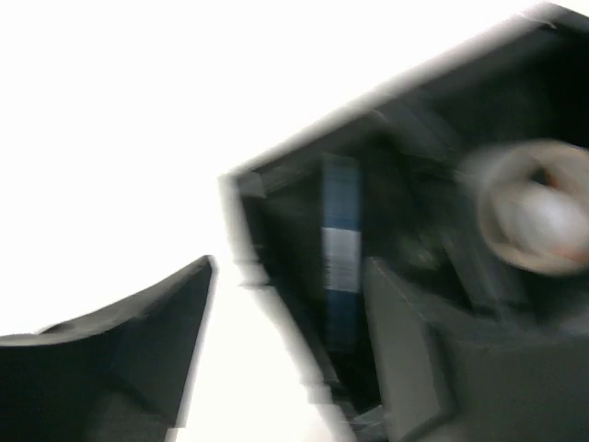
* **viewer distance to the point at (383, 76):** 26 centimeters.
* **foreground pick, the point at (45, 227) vs the point at (512, 369):** The point at (512, 369).
* **depth of the point at (271, 78):** 26 centimeters.
* **camera-to-point at (329, 194) distance:** 27 centimeters.
* **extra depth of the point at (137, 276) over the point at (493, 389):** 22 centimeters.
* **Euclidean the point at (512, 369)–the point at (383, 76):** 24 centimeters.
